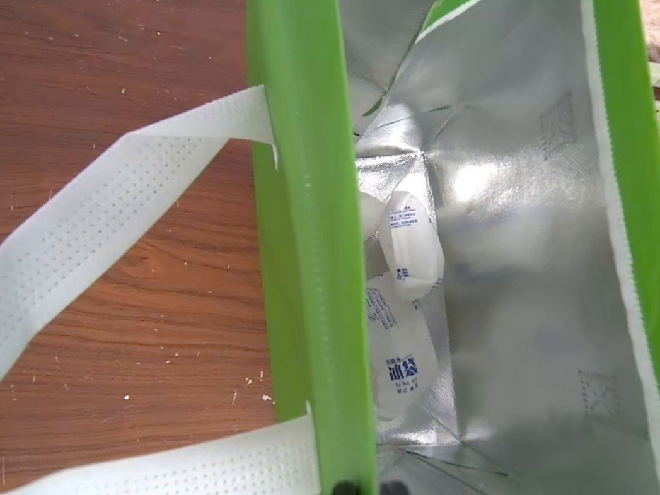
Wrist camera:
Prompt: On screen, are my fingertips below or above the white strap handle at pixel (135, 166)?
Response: Below.

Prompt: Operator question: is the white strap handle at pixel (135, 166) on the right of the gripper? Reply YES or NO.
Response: NO.

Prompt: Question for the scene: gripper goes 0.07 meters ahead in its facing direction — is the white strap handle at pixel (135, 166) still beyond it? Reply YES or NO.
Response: NO.

